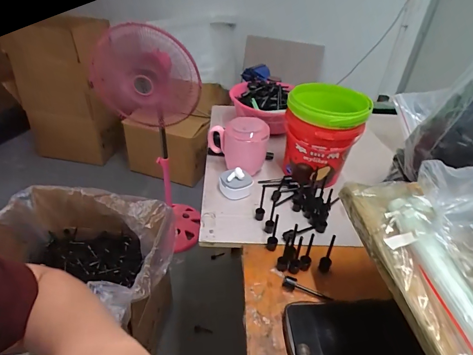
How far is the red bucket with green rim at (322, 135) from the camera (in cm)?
55.2
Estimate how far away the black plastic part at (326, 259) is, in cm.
40.3
